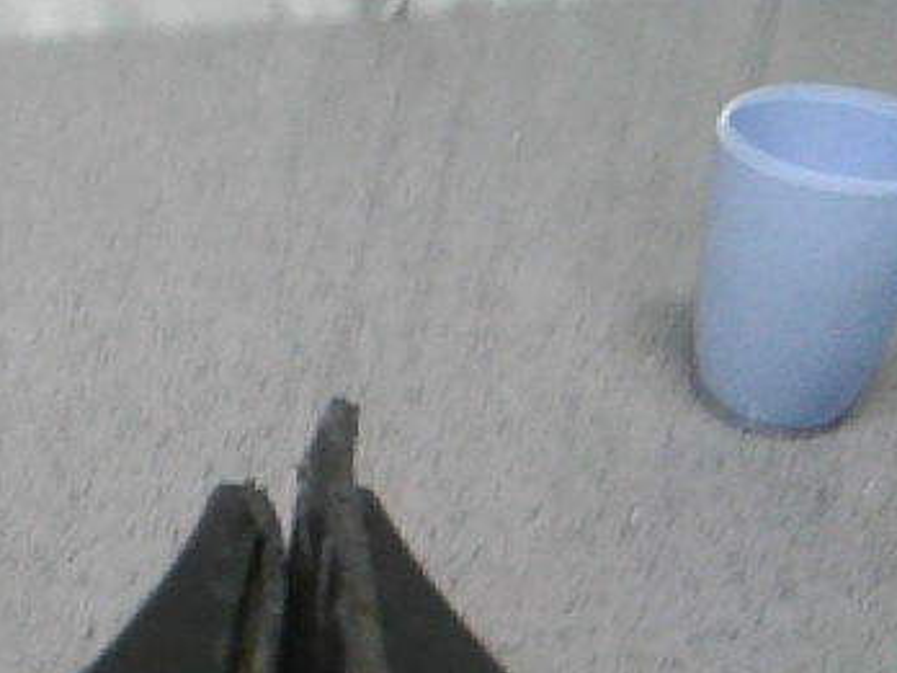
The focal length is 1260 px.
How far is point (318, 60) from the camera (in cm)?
76.4
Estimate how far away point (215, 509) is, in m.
0.115
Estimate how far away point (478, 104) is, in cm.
71.5
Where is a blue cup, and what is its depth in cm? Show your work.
Location: (828, 295)
Edges: (803, 430), (850, 88)
Size in pixels = sqrt((850 - 803)^2 + (430 - 88)^2) = 345 px
Real size ≈ 12.3 cm
Distance from the camera = focal length * real size / size in pixels = 1260 * 12.3 / 345 = 44.9 cm
